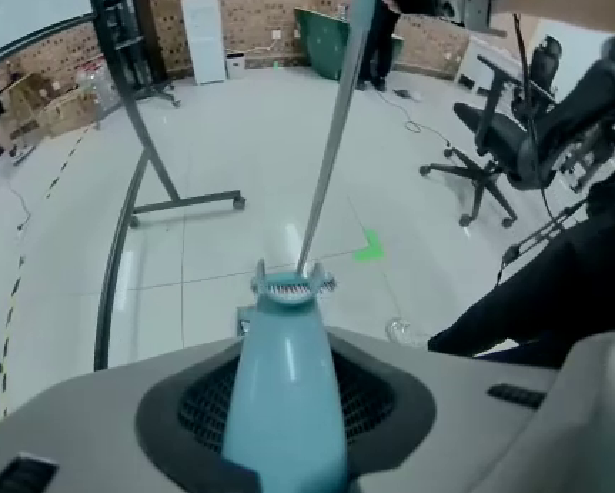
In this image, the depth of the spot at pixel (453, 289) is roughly 857 mm.
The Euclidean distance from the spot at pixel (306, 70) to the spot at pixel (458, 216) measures 2144 mm.
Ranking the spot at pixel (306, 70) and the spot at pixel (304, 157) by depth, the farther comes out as the spot at pixel (306, 70).
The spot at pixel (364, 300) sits 796 mm from the camera.
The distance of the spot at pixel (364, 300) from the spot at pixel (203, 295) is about 594 mm.
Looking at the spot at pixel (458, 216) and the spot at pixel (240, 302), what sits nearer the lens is the spot at pixel (240, 302).
